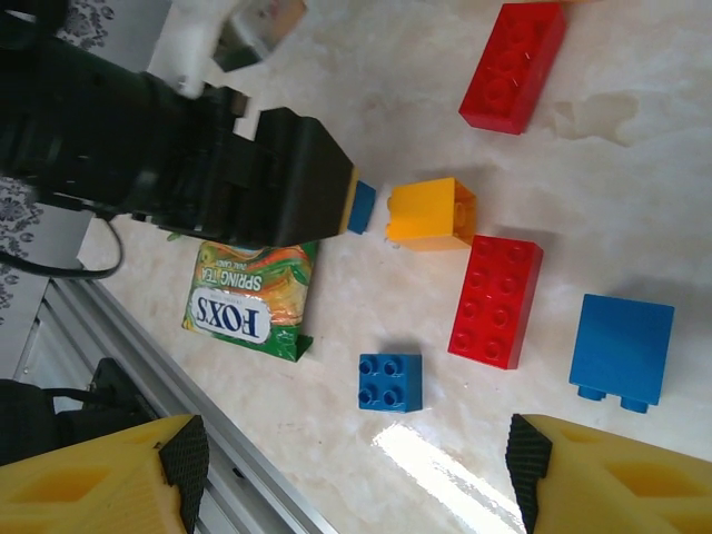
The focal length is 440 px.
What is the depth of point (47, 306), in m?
0.58
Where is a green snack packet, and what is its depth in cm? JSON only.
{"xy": [247, 302], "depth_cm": 31.2}
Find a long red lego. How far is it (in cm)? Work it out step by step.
Location: (497, 302)
Edges: (481, 362), (510, 239)
Size in pixels = √((510 - 481)² + (362 - 239)²) = 126 px
Actual size ≈ 6.2 cm
Distance from the camera = focal length · actual size / size in pixels = 440 · 6.2 / 126 = 21.7 cm
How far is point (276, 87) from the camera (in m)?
0.38
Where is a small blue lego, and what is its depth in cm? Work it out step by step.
Location: (389, 382)
Edges: (359, 383), (422, 383)
Size in pixels = 422 - 359 = 63 px
Actual size ≈ 3.6 cm
Distance from the camera = focal length · actual size / size in pixels = 440 · 3.6 / 63 = 25.1 cm
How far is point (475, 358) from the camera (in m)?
0.22
